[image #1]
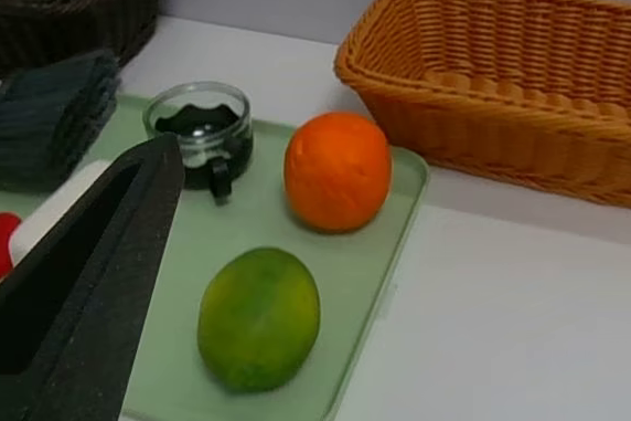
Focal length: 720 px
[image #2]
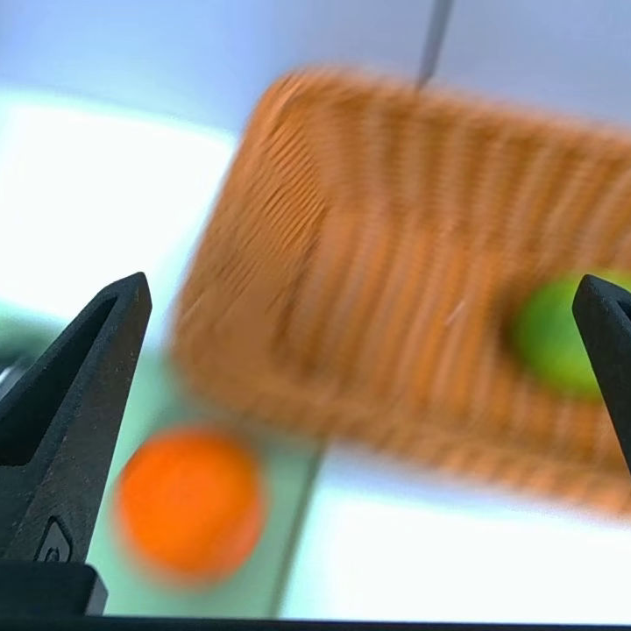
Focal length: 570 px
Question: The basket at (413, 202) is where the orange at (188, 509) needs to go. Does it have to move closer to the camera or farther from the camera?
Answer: farther

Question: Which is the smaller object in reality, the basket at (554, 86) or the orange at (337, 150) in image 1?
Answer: orange

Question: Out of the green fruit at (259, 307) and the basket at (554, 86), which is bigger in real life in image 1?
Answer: basket

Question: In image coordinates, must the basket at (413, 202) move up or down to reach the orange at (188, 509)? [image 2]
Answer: down

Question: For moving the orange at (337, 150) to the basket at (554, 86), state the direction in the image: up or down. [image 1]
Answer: up

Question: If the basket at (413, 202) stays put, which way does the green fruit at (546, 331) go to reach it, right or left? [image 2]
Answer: left

